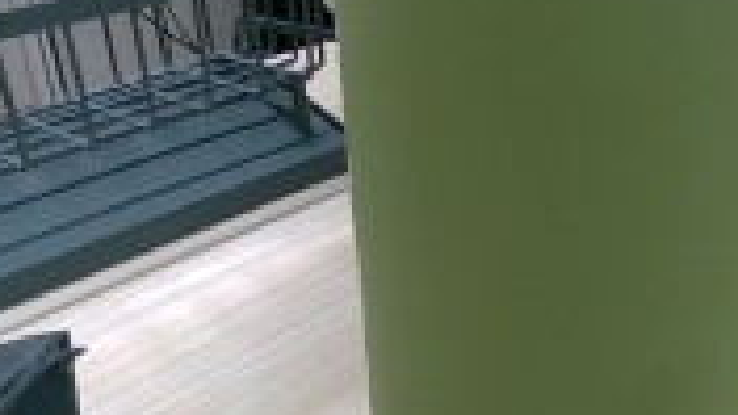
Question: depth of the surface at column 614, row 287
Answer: About 11.8 centimetres

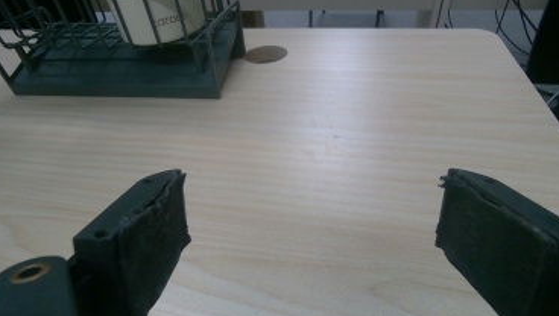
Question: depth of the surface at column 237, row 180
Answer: About 22.3 centimetres

